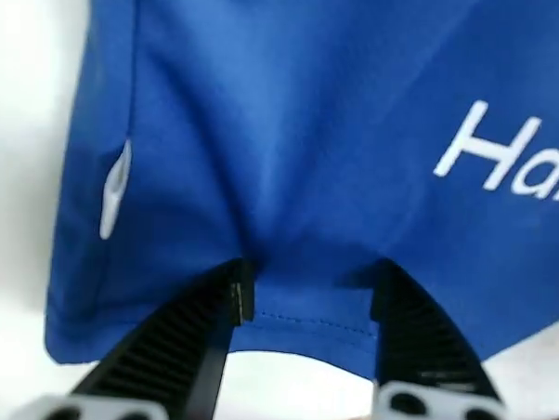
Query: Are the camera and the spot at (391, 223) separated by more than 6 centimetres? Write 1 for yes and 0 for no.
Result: 1
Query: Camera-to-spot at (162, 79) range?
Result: 8.4 centimetres
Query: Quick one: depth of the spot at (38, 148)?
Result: 9.3 centimetres
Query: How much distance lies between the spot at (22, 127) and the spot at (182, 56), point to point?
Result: 4.0 centimetres
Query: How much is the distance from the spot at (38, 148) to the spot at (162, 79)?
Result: 3.4 centimetres
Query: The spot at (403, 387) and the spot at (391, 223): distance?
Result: 4.8 centimetres
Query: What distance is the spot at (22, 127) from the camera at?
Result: 9.0 centimetres
